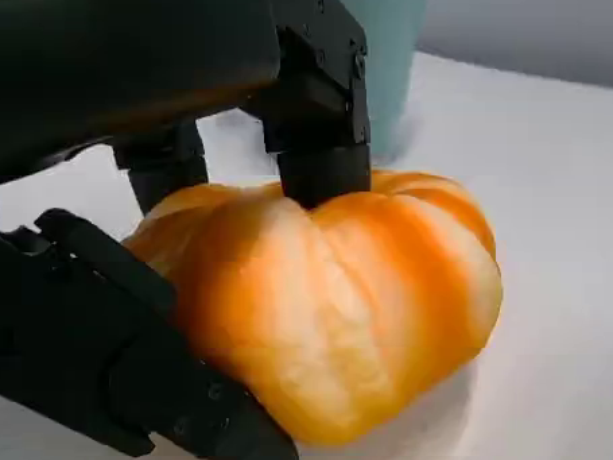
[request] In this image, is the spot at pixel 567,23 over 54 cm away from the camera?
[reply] No
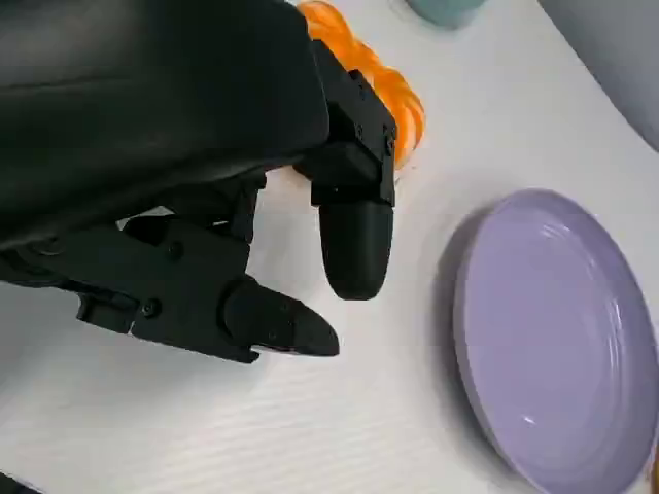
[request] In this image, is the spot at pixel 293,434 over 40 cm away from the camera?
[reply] No
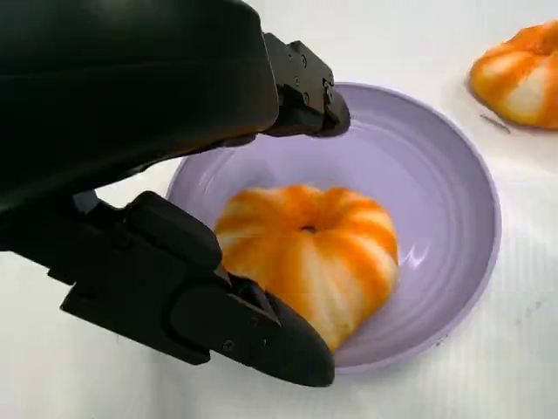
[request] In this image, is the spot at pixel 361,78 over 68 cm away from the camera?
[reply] No
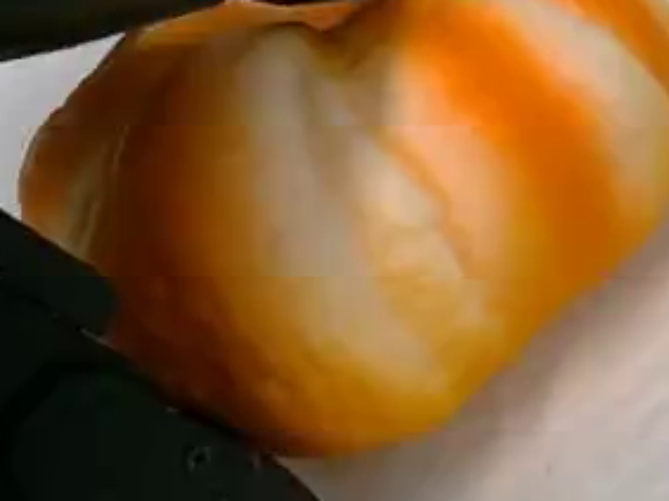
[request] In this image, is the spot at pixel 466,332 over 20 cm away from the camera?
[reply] No
